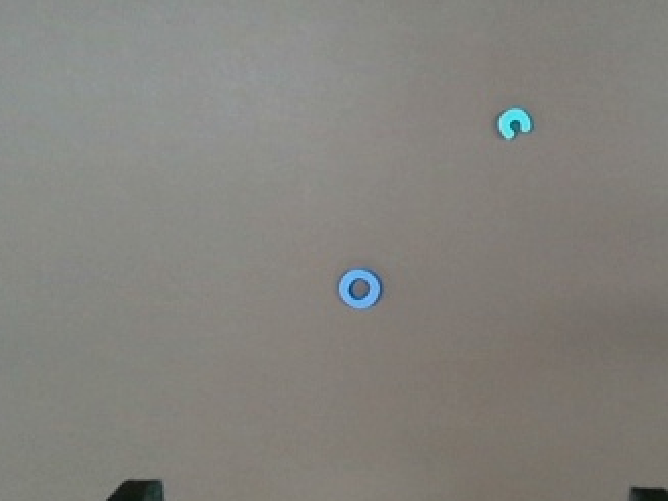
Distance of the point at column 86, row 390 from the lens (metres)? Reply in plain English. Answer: From the lens, the point at column 86, row 390 is about 0.701 metres away.
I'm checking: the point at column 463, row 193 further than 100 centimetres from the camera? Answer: no
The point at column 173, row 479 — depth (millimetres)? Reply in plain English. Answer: The point at column 173, row 479 lies at roughly 702 millimetres from the camera.
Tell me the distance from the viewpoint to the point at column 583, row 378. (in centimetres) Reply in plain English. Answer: In camera coordinates, the point at column 583, row 378 has a depth of 63.7 centimetres.
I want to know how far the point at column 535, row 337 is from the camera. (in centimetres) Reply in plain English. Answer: From the lens, the point at column 535, row 337 is about 63.8 centimetres away.
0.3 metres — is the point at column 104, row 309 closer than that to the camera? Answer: no
